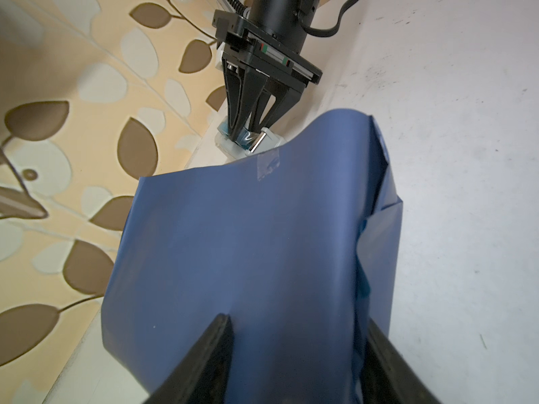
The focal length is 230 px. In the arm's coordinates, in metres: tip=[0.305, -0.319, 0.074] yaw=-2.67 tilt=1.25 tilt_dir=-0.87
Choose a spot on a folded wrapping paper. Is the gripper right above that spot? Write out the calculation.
Folded wrapping paper: at (246, 244)
Going straight down, the gripper lands at: (296, 328)
Gap right in the picture ≈ -0.021 m
Gap up in the picture ≈ 0.036 m
Picture right, in the arm's axes = (cos(yaw), sin(yaw)) = (cos(-2.67), sin(-2.67)) = (-0.891, -0.454)
Picture up, in the arm's axes = (-sin(yaw), cos(yaw)) = (0.454, -0.891)
Move = gap right * picture right + gap up * picture up = -0.021 * (-0.891, -0.454) + 0.036 * (0.454, -0.891) = (0.035, -0.023) m
New position = tip + move = (0.305, -0.319) + (0.035, -0.023) = (0.340, -0.342) m
Length of the move = sqrt(0.035^2 + (-0.023)^2) = 0.042 m
Lined up (within 0.02 m)? 0.042 >= 0.02, so no
